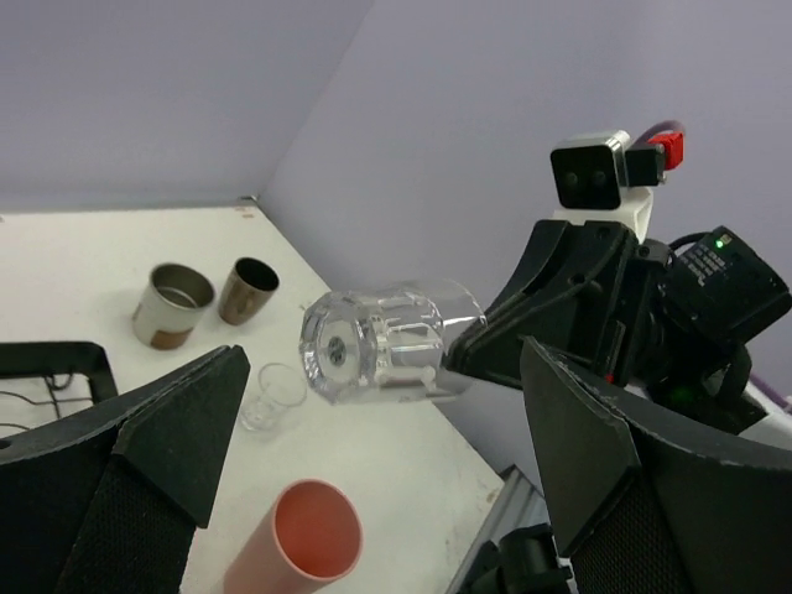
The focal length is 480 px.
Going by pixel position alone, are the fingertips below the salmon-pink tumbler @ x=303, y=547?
No.
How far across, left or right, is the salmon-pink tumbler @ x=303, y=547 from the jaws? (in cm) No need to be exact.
Left 9 cm.
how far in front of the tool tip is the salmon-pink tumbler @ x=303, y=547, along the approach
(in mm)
Approx. 49 mm.
